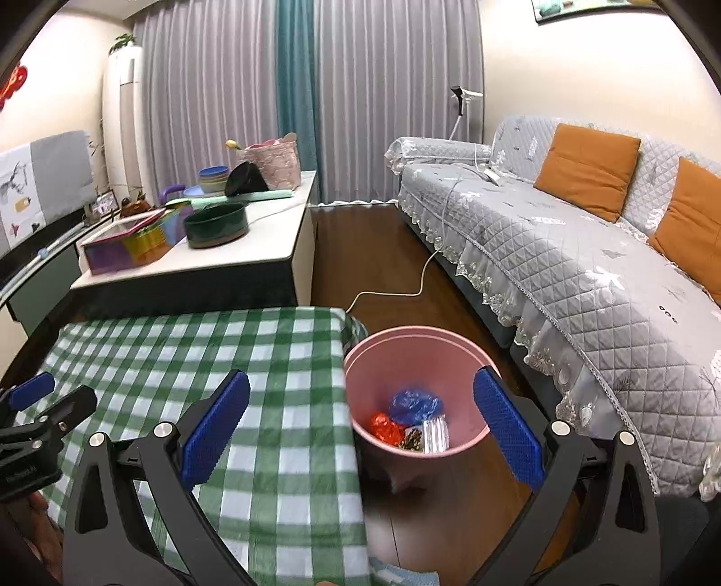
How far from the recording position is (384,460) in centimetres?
33.0

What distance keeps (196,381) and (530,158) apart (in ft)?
5.731

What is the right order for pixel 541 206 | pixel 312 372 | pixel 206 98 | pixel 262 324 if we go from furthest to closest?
1. pixel 206 98
2. pixel 541 206
3. pixel 262 324
4. pixel 312 372

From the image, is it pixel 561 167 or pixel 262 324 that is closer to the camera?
pixel 262 324

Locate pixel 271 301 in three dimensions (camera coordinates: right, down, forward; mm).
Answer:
(-156, 10, 473)

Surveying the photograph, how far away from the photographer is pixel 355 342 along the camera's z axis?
503 millimetres

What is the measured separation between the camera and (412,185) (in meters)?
1.406

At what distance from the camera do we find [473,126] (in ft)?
6.111

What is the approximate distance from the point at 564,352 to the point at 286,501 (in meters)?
0.554

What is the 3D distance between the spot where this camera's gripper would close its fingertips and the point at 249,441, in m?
0.225

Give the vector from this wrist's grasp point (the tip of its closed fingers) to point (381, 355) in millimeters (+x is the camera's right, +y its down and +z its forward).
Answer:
(35, 68, 351)

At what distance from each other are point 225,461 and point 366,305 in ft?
2.695

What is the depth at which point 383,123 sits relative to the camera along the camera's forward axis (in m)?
1.939

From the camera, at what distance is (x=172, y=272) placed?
41.5 centimetres

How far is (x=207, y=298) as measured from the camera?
45.0 cm

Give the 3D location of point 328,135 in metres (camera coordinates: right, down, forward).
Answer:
(-0.254, -1.293, 1.956)

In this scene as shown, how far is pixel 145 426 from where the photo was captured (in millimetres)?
255

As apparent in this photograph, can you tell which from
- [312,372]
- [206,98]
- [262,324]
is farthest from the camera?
[206,98]

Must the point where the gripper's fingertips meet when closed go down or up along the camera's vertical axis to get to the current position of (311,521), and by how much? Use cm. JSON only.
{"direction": "down", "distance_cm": 17.3}

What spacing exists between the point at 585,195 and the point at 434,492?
3.695 feet

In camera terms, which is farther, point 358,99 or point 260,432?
point 358,99

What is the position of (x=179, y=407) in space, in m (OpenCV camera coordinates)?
(-0.243, 0.150, 0.291)

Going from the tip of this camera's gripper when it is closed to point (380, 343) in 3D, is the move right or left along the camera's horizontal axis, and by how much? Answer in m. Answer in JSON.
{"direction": "right", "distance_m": 0.033}

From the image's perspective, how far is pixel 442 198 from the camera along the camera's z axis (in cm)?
102.3

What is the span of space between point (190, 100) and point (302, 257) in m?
2.228

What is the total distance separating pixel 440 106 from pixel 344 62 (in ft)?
2.845

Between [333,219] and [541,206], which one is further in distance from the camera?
[333,219]
